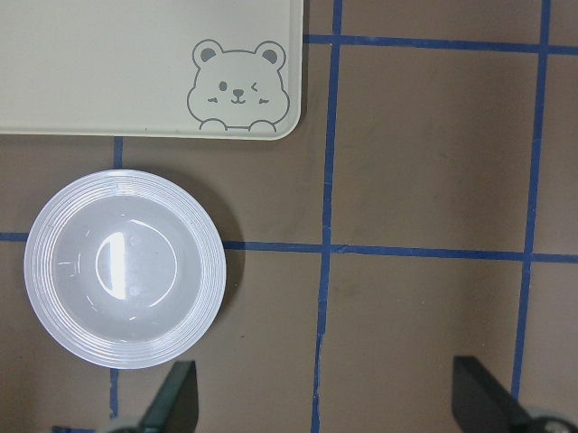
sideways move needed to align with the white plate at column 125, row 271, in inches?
left by 8.2
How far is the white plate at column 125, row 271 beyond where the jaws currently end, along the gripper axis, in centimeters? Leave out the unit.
32.8
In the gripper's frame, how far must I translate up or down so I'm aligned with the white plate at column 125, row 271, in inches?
down by 1.4
